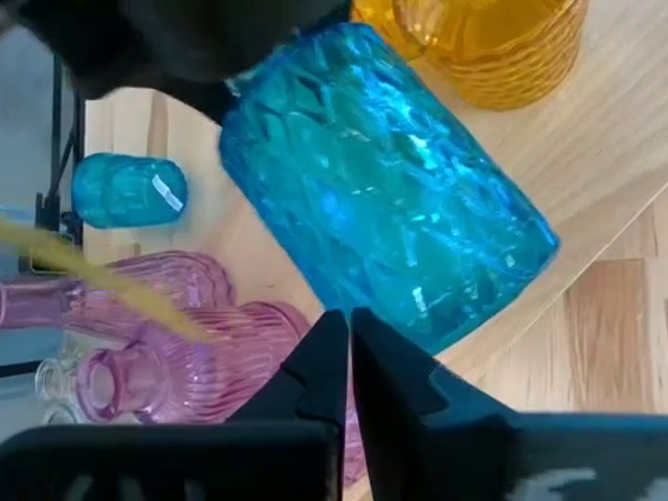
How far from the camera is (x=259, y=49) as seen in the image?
0.208ft

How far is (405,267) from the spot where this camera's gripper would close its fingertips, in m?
0.021

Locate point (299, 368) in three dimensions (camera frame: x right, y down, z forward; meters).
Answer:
(-0.006, 0.019, 0.073)

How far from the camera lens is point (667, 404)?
235 mm

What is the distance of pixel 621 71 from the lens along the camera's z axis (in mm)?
214

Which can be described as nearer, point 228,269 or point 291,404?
point 291,404

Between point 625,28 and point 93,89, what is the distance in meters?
0.230

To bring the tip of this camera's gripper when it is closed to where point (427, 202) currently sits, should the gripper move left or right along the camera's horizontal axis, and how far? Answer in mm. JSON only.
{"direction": "right", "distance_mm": 20}

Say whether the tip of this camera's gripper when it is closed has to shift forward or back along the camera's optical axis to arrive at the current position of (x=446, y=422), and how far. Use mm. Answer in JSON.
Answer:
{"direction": "back", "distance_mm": 52}

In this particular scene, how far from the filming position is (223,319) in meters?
0.228

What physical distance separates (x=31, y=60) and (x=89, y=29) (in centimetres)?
269.9

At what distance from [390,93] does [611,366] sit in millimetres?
209

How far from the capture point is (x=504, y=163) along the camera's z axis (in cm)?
23.4

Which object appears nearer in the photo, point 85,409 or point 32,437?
point 32,437

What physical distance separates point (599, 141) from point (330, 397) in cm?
20.8

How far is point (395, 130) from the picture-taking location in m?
0.116

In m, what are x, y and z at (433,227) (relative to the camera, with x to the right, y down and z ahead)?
(0.025, -0.006, 0.115)

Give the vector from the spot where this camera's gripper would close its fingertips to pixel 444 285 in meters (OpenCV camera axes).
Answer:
(0.024, -0.010, 0.005)

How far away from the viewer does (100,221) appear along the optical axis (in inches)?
14.86

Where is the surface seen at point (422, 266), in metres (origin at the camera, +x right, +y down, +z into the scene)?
(0.022, 0.004, 0.115)

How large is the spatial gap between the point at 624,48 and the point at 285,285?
8.45 inches

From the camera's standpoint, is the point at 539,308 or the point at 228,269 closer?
the point at 539,308

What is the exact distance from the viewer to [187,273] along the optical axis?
0.939 ft

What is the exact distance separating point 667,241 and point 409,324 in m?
0.195

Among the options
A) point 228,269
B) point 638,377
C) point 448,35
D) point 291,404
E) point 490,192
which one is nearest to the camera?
point 291,404

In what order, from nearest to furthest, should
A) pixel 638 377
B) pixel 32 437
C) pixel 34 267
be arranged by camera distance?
pixel 32 437
pixel 638 377
pixel 34 267

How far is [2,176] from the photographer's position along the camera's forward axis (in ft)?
7.273
